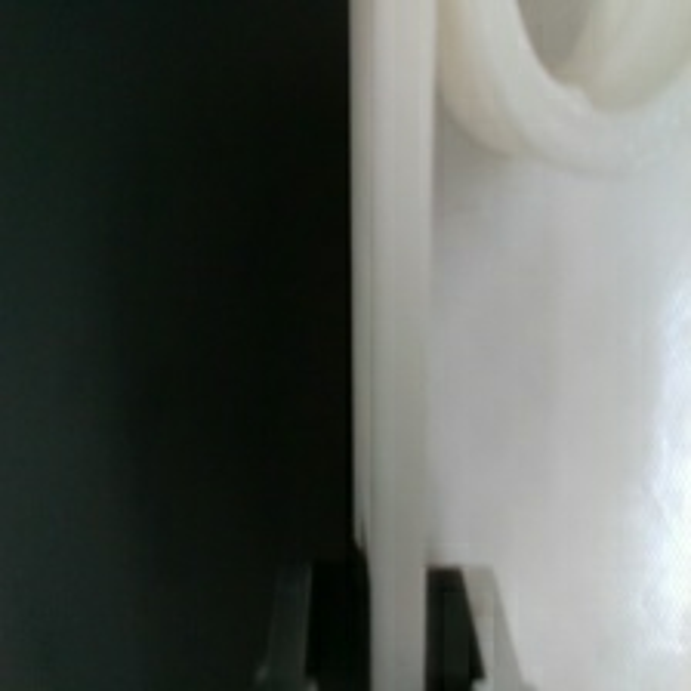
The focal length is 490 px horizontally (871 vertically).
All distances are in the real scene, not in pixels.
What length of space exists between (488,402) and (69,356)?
0.356 ft

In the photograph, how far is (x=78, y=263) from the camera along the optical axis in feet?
0.405

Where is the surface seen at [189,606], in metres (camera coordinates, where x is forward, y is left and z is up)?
(0.132, 0.043, -0.040)

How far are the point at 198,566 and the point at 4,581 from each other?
0.049 meters

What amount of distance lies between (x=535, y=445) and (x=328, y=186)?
0.222ft

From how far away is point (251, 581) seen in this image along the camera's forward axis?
0.134 metres

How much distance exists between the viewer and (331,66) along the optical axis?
5.07 inches

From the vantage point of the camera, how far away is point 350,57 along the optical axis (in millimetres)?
129

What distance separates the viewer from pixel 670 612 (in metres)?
0.138

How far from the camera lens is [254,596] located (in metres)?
0.134

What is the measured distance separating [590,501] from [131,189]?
130 mm

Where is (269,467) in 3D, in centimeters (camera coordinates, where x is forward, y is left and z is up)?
(13.3, 2.2, -2.0)

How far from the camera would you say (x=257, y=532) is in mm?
133

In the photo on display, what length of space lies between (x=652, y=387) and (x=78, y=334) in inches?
5.96

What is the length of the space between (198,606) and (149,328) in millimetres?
44

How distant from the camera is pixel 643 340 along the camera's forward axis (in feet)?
0.431

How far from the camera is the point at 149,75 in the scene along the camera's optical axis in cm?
12.3

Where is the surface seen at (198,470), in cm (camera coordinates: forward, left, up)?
(13.0, 4.0, -2.0)
